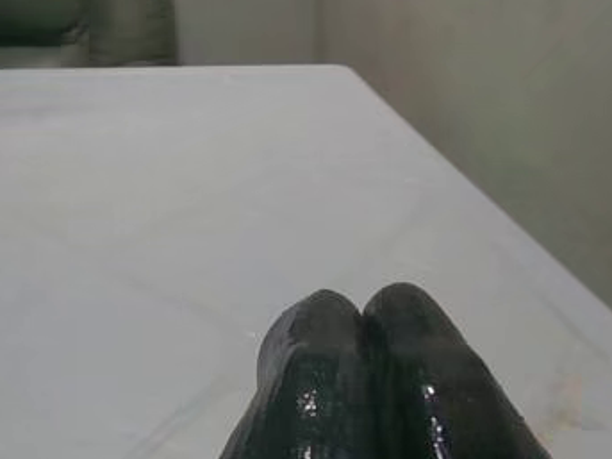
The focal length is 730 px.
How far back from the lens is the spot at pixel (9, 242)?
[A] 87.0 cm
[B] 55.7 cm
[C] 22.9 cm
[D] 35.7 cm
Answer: D
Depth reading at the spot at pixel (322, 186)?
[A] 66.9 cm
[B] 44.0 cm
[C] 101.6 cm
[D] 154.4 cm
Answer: B
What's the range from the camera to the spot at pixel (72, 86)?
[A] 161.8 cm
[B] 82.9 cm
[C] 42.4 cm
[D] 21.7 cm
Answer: B
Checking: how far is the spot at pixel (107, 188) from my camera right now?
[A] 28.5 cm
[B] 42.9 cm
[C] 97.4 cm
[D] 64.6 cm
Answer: B
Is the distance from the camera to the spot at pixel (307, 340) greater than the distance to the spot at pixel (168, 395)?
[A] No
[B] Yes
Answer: A
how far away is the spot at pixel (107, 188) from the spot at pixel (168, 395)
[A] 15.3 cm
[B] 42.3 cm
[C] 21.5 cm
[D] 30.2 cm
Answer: C
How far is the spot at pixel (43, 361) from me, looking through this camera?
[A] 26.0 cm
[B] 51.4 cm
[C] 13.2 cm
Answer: A
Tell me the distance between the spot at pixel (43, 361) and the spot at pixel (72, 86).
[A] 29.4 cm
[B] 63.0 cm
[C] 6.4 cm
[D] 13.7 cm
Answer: B
